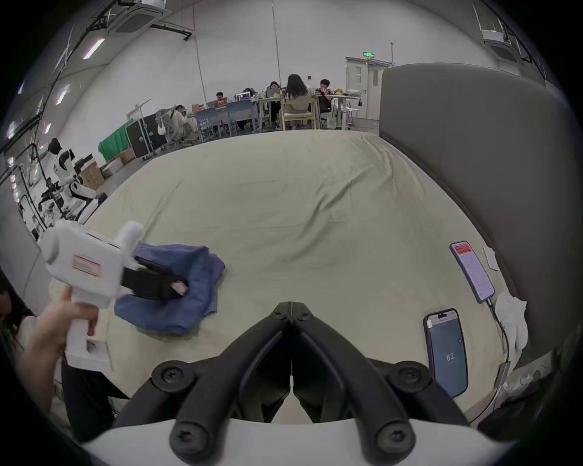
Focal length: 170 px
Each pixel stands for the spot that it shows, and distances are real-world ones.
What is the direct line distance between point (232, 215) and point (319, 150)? Just about 556 mm.
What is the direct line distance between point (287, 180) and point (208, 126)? Just about 3507 mm.
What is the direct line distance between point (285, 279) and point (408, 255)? Just about 261 mm.
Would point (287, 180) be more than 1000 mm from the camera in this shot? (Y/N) N
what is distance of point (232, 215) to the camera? About 440 mm from the camera.
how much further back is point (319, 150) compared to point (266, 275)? About 452 mm.
